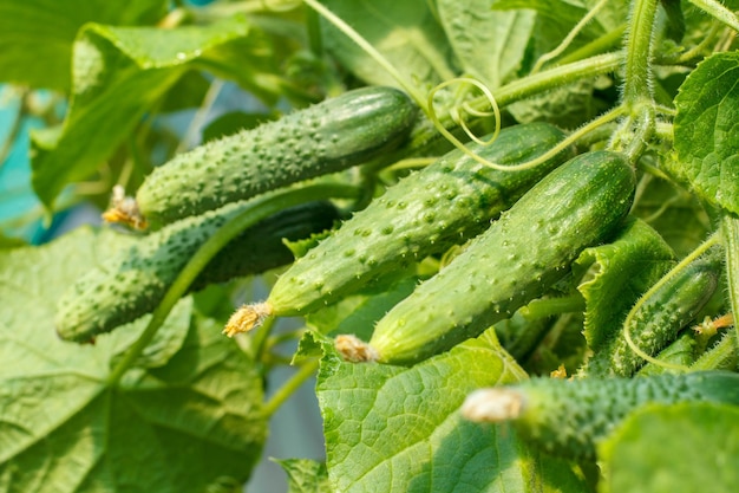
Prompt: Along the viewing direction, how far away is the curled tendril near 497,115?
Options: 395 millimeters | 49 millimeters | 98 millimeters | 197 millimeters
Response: 395 millimeters

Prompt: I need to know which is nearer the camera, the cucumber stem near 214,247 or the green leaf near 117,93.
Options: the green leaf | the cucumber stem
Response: the cucumber stem

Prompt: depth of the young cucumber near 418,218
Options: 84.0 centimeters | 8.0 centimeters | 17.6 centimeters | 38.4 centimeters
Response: 38.4 centimeters

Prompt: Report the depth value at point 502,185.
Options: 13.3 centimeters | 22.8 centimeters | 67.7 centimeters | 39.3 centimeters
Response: 39.3 centimeters

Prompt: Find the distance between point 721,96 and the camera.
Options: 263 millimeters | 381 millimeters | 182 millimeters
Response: 381 millimeters

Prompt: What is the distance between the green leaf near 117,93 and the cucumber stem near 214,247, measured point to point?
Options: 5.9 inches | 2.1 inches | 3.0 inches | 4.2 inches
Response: 4.2 inches

